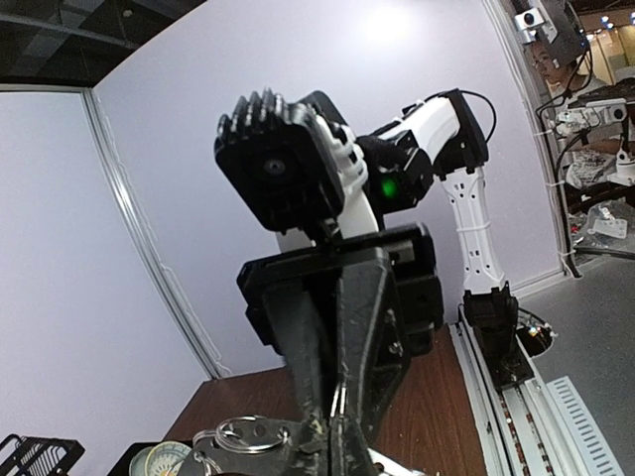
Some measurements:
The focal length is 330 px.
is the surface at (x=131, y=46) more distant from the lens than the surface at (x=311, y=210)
Yep
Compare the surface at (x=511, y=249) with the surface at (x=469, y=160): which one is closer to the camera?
The surface at (x=469, y=160)
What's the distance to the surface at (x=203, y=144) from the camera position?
741mm
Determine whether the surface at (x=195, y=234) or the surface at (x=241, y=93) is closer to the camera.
The surface at (x=241, y=93)
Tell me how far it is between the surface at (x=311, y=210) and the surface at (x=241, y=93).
670mm
